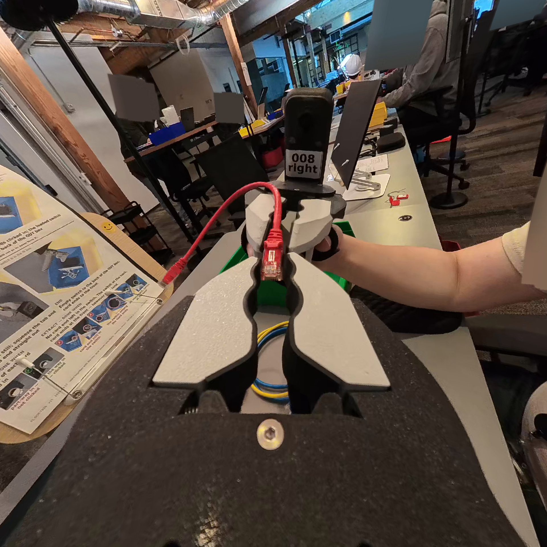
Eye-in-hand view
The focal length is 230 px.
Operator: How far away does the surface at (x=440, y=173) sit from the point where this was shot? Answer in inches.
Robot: 87.2 inches
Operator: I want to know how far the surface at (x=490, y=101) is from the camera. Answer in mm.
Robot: 3372 millimeters
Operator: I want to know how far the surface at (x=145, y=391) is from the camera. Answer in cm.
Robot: 6.1 centimeters
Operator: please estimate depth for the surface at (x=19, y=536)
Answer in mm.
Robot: 39 millimeters
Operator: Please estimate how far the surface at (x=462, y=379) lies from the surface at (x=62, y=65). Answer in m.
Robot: 6.363 meters
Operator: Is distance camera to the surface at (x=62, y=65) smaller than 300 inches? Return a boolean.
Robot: True
